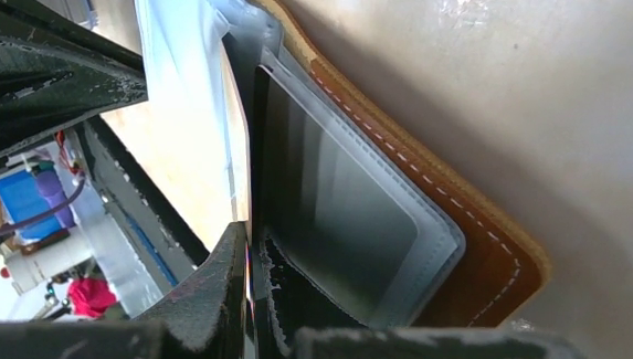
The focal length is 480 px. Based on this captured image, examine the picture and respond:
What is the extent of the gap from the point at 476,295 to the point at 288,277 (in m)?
0.037

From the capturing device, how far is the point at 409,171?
0.098 m

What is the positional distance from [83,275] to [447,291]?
3.050 metres

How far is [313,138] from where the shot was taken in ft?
0.380

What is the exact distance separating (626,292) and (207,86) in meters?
0.117

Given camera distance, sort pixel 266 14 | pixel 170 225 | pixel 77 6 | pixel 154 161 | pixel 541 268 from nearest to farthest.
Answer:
pixel 541 268 < pixel 266 14 < pixel 77 6 < pixel 154 161 < pixel 170 225

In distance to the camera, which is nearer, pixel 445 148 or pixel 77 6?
pixel 445 148

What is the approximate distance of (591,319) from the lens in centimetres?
8.6

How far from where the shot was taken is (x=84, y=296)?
2710 mm

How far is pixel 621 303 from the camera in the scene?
0.264ft

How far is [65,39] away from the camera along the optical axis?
0.559 feet

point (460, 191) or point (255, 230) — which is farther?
point (255, 230)

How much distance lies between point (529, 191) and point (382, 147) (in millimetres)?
29

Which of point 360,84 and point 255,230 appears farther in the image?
point 255,230

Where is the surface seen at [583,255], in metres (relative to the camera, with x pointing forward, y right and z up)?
(0.082, 0.043, -0.012)

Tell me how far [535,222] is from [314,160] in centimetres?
5.2

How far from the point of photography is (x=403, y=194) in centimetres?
10.0

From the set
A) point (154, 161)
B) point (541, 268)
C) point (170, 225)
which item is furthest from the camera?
point (170, 225)

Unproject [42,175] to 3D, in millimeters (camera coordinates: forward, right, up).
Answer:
(877, -534, 8)

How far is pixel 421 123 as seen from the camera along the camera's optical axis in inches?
3.78

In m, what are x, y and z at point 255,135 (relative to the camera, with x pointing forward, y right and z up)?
(0.134, -0.017, 0.013)

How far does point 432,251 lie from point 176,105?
4.57 inches

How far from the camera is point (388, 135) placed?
0.098m
